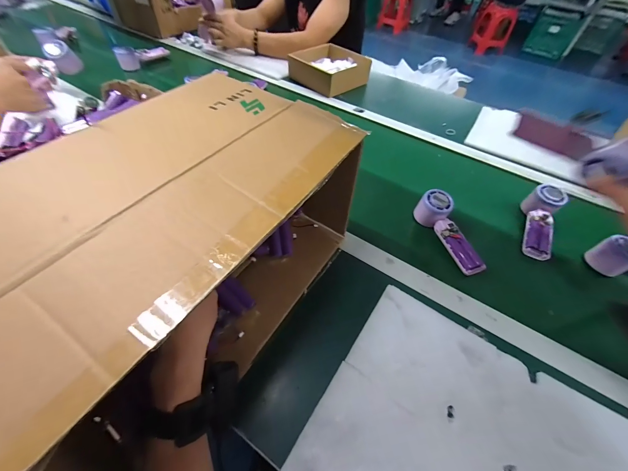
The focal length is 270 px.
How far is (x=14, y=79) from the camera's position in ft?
1.871

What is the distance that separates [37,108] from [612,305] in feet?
3.617

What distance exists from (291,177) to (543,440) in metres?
0.427

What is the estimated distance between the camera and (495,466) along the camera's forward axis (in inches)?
11.77

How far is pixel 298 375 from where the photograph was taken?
35.0 cm

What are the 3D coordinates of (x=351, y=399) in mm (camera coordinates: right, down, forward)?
(46, 202, 331)

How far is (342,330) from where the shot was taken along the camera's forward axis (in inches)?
15.08

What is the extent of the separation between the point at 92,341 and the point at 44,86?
91.0 centimetres

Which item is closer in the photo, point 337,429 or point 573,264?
point 337,429

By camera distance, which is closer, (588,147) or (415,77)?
(588,147)

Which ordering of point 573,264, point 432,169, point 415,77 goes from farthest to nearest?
point 415,77
point 432,169
point 573,264

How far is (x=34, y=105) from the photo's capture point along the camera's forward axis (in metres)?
0.615

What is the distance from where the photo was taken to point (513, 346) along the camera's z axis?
387 millimetres

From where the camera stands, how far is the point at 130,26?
1097 millimetres

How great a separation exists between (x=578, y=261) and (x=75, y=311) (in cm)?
74.1

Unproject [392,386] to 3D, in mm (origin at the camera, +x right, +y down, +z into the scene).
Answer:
(100, 192, 341)

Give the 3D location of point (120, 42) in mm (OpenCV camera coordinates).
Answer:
(-922, -918, 1274)

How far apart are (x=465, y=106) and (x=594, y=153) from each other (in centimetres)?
57.8

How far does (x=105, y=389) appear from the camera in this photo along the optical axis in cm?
15.2

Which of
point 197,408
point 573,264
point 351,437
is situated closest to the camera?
point 197,408

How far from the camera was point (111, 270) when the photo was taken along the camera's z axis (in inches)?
7.74

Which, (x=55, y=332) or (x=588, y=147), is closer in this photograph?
(x=55, y=332)

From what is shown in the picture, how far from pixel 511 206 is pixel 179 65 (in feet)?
3.859
